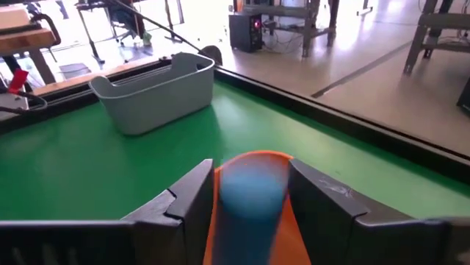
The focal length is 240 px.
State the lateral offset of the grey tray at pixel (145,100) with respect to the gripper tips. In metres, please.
Left 0.112 metres.
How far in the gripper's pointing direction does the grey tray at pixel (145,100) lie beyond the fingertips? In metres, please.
Roughly 0.175 metres.
